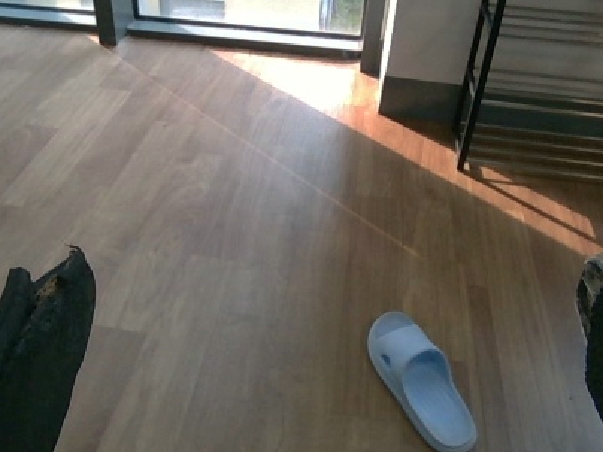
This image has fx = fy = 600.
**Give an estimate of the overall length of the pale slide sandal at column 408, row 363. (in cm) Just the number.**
22.7

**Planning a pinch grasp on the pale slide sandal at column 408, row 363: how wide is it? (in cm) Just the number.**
9.2

